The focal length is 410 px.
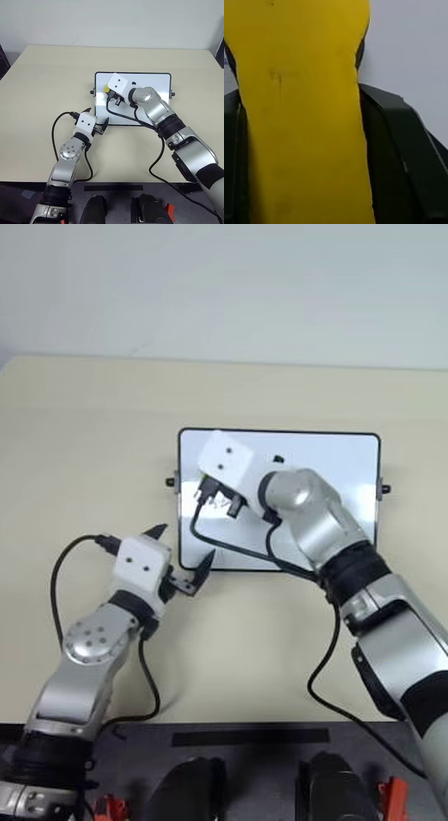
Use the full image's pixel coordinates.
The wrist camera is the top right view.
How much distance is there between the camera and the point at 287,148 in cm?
8.4

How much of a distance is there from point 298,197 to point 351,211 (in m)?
0.011

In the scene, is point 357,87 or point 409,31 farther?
point 409,31

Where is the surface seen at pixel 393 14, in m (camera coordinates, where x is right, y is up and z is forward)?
(0.016, 0.029, 0.122)

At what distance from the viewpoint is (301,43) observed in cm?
9.1

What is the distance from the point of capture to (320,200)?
0.083 meters

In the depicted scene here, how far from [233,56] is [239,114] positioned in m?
0.014

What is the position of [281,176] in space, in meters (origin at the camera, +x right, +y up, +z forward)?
(-0.011, -0.013, 0.083)

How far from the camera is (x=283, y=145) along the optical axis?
0.275ft

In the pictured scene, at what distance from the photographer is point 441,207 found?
0.223ft

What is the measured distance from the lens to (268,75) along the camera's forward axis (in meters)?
0.087

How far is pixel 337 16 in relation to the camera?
0.308ft

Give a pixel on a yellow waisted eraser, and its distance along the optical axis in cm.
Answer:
(301, 130), 8.5 cm

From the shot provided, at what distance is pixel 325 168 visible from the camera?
84 mm

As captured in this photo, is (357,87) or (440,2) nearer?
(357,87)

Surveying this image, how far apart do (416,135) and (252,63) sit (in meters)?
0.036

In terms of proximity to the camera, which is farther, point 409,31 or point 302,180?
point 409,31
